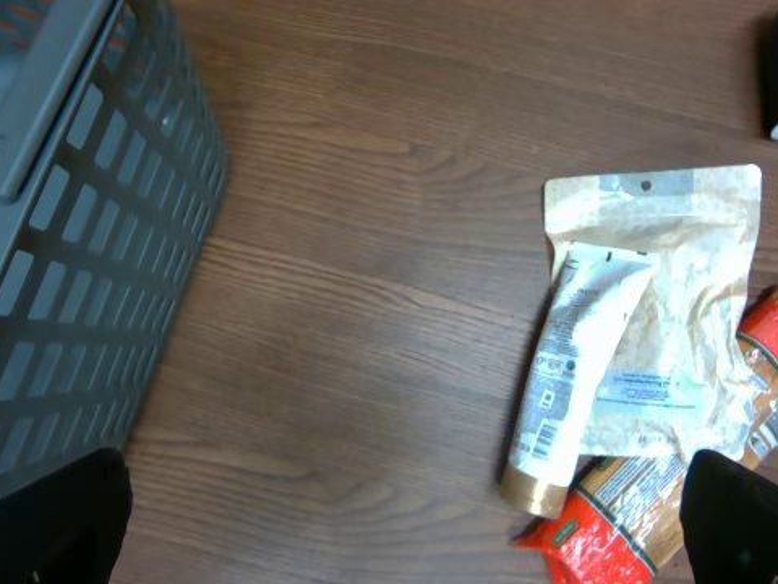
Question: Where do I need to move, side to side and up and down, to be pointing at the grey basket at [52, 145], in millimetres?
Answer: Left: 123 mm, up: 38 mm

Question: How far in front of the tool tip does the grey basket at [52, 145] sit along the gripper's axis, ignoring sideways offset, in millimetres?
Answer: 119 mm

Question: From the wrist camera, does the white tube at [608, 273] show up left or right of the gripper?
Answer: Right

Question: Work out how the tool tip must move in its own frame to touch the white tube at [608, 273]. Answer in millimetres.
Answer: Right: 162 mm, down: 93 mm, forward: 304 mm

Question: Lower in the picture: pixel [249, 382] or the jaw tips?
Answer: The jaw tips

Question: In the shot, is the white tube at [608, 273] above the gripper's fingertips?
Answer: Yes

